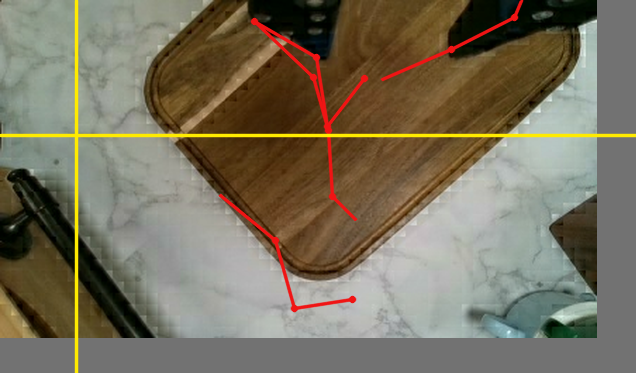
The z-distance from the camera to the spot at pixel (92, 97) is 19 inches.
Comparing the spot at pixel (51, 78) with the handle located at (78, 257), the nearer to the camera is the handle located at (78, 257).
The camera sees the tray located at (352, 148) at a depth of 18 inches.
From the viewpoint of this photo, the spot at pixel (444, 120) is 17 inches away.
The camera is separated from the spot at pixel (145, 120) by 19 inches.
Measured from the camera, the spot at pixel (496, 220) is 17 inches away.
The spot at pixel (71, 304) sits 16 inches from the camera.
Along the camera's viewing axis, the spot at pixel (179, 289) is 18 inches out.
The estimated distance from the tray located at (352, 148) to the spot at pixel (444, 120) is 4 inches.
